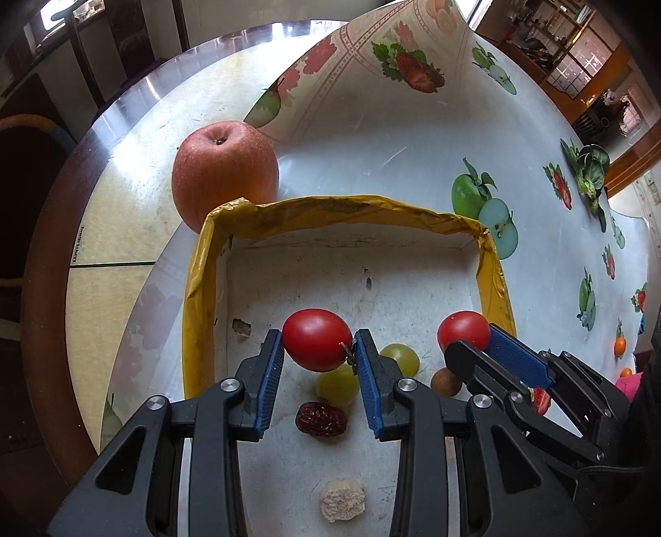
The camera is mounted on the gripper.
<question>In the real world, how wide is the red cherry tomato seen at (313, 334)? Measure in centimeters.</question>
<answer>My estimate is 3.1 centimeters.</answer>
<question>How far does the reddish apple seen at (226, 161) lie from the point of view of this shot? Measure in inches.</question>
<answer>Roughly 4.5 inches from the viewpoint.</answer>
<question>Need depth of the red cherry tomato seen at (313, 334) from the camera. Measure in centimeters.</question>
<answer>Roughly 10.8 centimeters from the viewpoint.</answer>
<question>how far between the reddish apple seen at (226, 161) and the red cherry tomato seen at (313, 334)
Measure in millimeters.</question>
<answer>It's about 95 millimeters.</answer>
